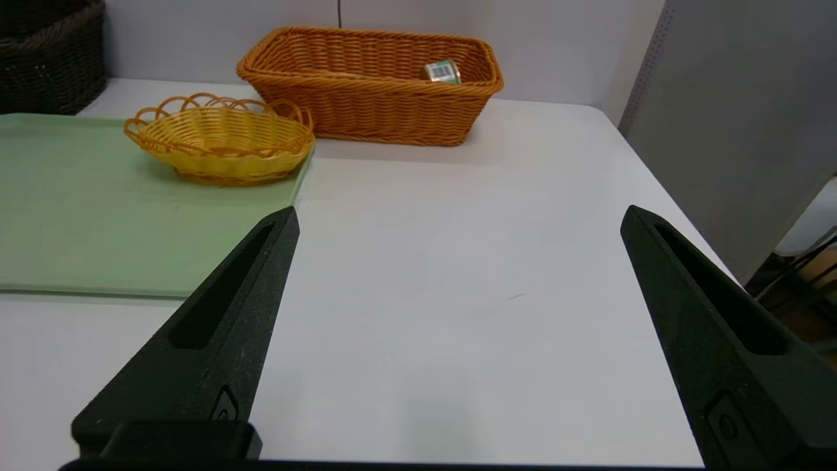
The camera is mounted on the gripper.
<question>What's the physical length of the rectangular orange wicker basket at x=369, y=82? Round it.</question>
<answer>Roughly 11 in</answer>
<question>Farther one, the green-and-white label or the rectangular orange wicker basket at x=369, y=82?</question>
<answer>The green-and-white label</answer>
<question>The small oval yellow wicker basket at x=222, y=140 — depth? Round it.</question>
<answer>Roughly 18 in</answer>
